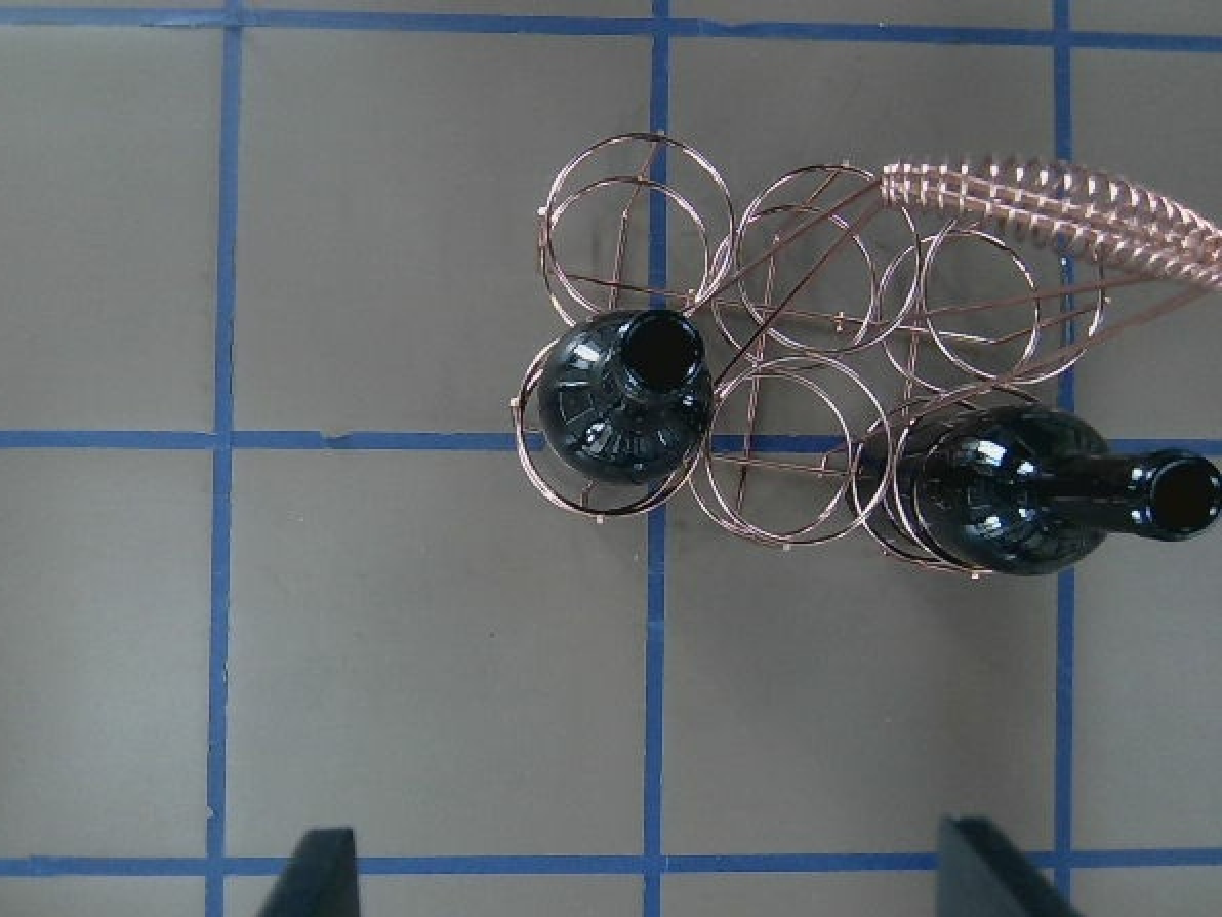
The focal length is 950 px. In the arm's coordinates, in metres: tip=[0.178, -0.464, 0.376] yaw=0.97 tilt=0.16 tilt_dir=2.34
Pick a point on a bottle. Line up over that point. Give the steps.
Bottle: at (628, 378)
Going straight down, the gripper lands at: (575, 637)
Gap right in the image ≈ 0.010 m
Gap up in the image ≈ 0.101 m
Image right, in the arm's axes = (cos(yaw), sin(yaw)) = (cos(0.97), sin(0.97)) = (0.565, 0.825)
Image up, in the arm's axes = (-sin(yaw), cos(yaw)) = (-0.825, 0.565)
Move = gap right * image right + gap up * image up = 0.010 * (0.565, 0.825) + 0.101 * (-0.825, 0.565) = (-0.078, 0.065) m
Target = tip + move = (0.178, -0.464) + (-0.078, 0.065) = (0.100, -0.399) m
Distance to move = sqrt((-0.078)^2 + 0.065^2) = 0.102 m
Already lined up (within 0.02 m)? 0.102 >= 0.02, so no
